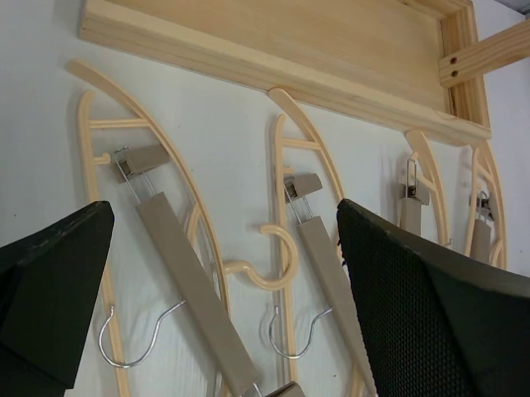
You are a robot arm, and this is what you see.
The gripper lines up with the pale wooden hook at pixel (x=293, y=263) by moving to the right.
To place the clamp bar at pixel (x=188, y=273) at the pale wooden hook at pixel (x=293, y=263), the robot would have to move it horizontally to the right in the image.
